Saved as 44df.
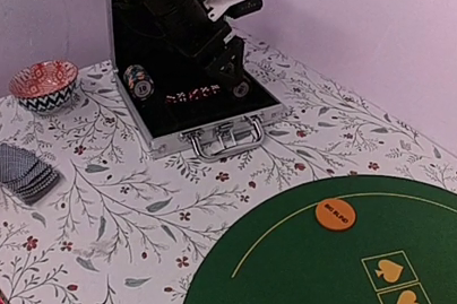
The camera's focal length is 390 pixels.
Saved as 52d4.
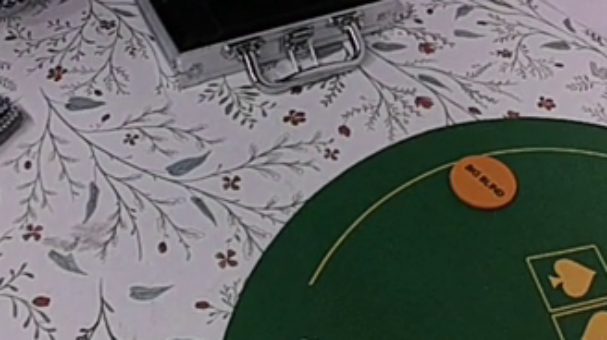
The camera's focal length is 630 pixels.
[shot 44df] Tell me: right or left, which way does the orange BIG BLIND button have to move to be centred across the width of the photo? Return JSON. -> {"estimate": "left"}
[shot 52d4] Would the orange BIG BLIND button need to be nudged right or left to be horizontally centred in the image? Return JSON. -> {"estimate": "left"}
